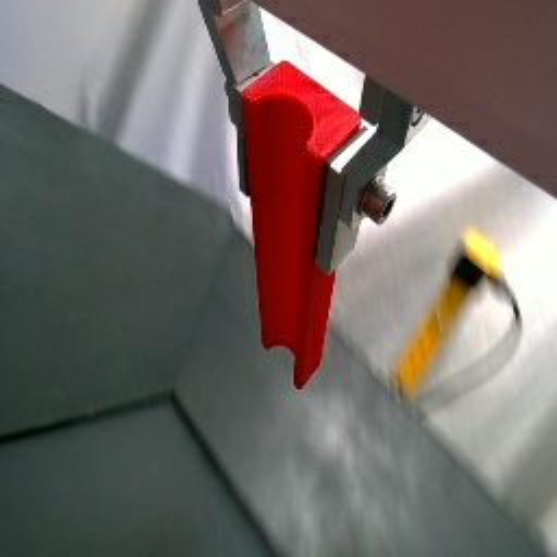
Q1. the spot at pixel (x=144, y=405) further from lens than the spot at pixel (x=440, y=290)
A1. no

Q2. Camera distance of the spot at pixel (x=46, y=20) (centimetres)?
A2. 71.2

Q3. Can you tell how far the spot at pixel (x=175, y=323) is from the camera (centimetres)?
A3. 41.8

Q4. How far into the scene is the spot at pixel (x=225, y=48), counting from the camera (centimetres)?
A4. 11.5

